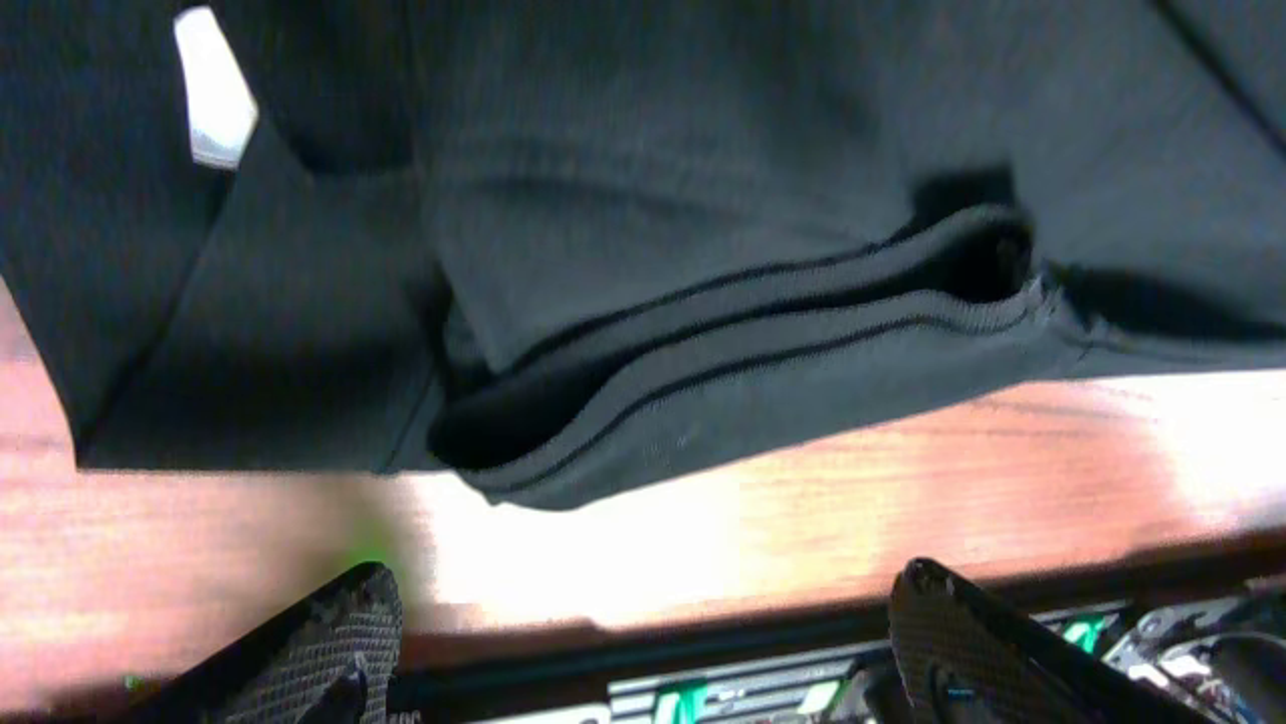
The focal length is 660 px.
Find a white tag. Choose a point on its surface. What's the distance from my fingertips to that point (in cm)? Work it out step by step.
Where the fingertips would meet: at (641, 594), depth ≈ 9.5 cm
White tag: at (211, 91), depth ≈ 13.2 cm
Forward = object depth - fingertip depth = 13.2 - 9.5 = 3.7 cm
Right of the fingertips ≈ -8.8 cm
Down from the fingertips ≈ -8.9 cm
Distance = √(forward² + right² + down²) = √(3.7² + (-8.8)² + (-8.9)²) = 13.1 cm
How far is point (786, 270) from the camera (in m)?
0.16
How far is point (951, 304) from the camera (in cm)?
17.3
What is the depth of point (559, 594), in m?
0.26
